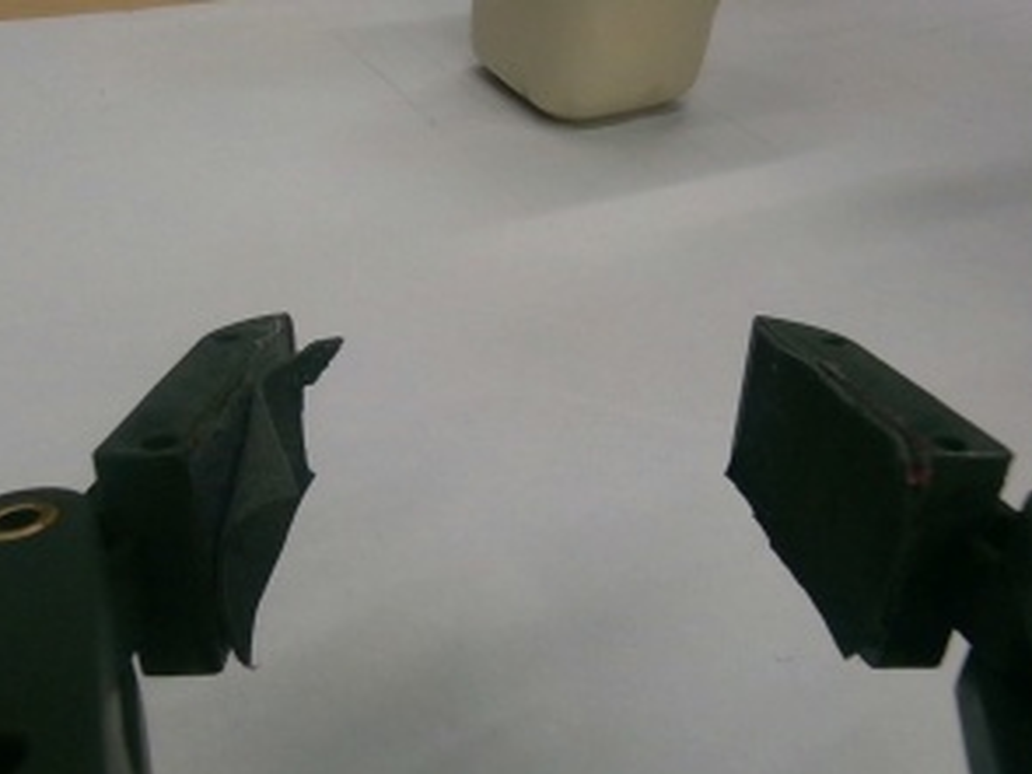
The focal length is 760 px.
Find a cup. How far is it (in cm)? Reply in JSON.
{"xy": [596, 54], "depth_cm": 28.3}
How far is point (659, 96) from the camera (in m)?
0.314
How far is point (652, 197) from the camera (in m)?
0.277
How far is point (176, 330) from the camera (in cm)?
20.7
